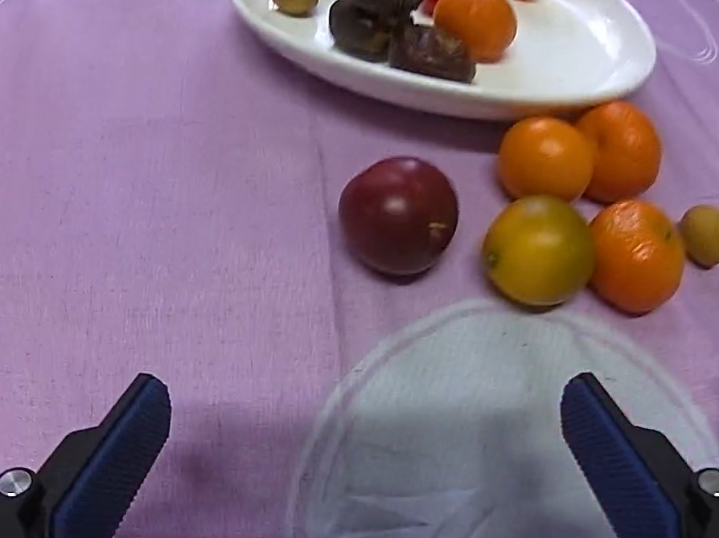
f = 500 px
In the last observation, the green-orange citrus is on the right.
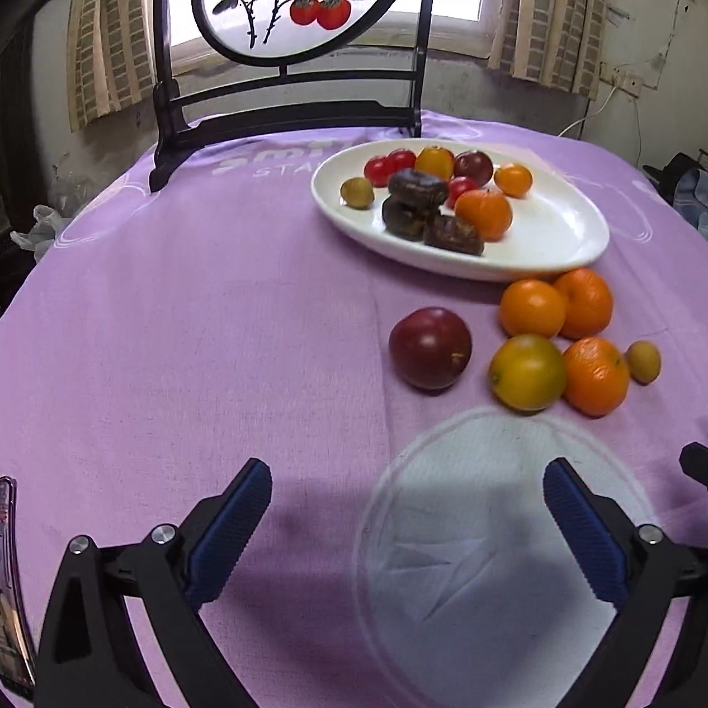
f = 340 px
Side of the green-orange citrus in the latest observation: right.
